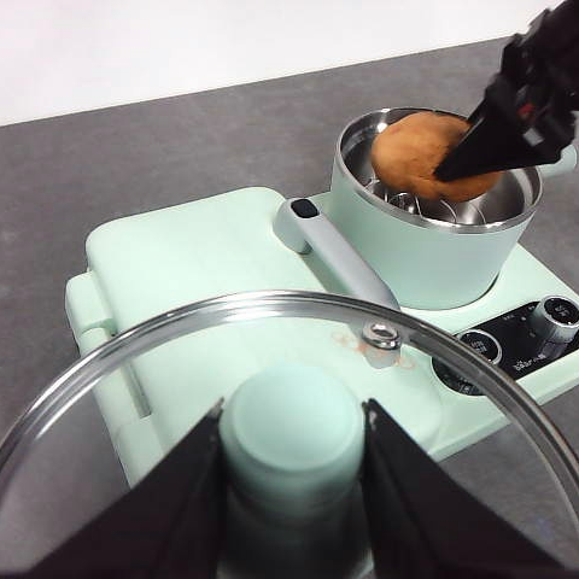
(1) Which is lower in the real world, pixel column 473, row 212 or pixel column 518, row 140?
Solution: Pixel column 473, row 212
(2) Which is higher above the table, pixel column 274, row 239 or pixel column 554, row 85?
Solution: Pixel column 554, row 85
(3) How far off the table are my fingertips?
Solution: 10 inches
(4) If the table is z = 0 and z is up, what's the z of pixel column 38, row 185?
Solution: 0 inches
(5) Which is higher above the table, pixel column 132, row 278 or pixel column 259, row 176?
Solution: Pixel column 132, row 278
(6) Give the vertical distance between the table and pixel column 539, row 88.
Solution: 8 inches
